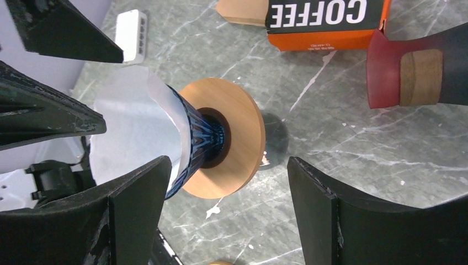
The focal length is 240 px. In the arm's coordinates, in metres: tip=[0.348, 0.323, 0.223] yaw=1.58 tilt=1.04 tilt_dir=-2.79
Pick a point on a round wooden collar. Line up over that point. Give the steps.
Round wooden collar: pixel (237, 138)
Where the gripper would land: (309, 155)
Gap right in the image ≈ -0.032 m
Gap up in the image ≈ 0.017 m
Image right, in the arm's axes = (cos(yaw), sin(yaw)) = (cos(1.58), sin(1.58)) = (-0.009, 1.000)
Image up, in the arm's axes = (-sin(yaw), cos(yaw)) = (-1.000, -0.009)
Move = gap right × image right + gap up × image up = -0.032 × (-0.009, 1.000) + 0.017 × (-1.000, -0.009) = (-0.017, -0.032) m
Target = tip + move = (0.348, 0.323) + (-0.017, -0.032) = (0.331, 0.291) m
Distance to move = √((-0.017)² + (-0.032)²) = 0.036 m
Already lined up (within 0.02 m)? 0.036 ≥ 0.02, so no
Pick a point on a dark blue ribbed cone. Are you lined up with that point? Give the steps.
Dark blue ribbed cone: pixel (200, 132)
Where the gripper would land: (309, 155)
Gap right in the image ≈ -0.039 m
Gap up in the image ≈ 0.020 m
Image right, in the arm's axes = (cos(yaw), sin(yaw)) = (cos(1.58), sin(1.58)) = (-0.009, 1.000)
Image up, in the arm's axes = (-sin(yaw), cos(yaw)) = (-1.000, -0.009)
Move = gap right × image right + gap up × image up = -0.039 × (-0.009, 1.000) + 0.020 × (-1.000, -0.009) = (-0.020, -0.039) m
Target = tip + move = (0.348, 0.323) + (-0.020, -0.039) = (0.328, 0.284) m
Distance to move = √((-0.020)² + (-0.039)²) = 0.044 m
Lined up (within 0.02 m)? 0.044 ≥ 0.02, so no
